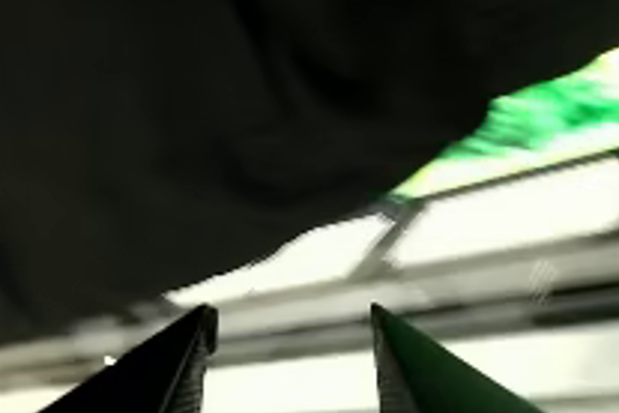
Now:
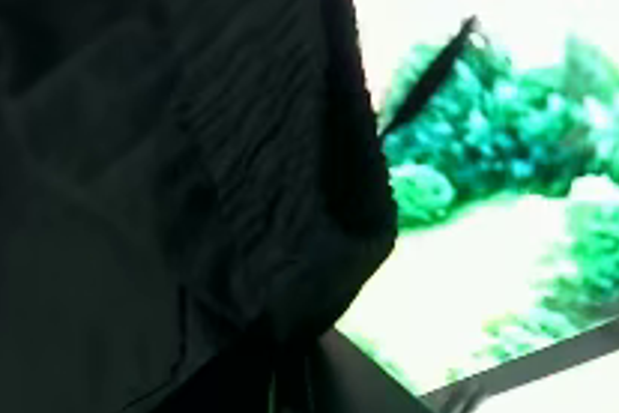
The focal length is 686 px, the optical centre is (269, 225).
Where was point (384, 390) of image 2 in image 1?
on the gripper
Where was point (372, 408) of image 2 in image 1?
on the gripper
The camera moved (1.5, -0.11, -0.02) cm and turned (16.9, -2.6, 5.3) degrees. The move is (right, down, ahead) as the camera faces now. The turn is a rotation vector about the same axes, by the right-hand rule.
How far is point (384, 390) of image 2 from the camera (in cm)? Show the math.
Match in image 1: it moves with the camera, so can't triangulate
Estimated depth ≈ 14.2 cm
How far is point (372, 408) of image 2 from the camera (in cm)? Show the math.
Match in image 1: it moves with the camera, so can't triangulate
Estimated depth ≈ 13.3 cm
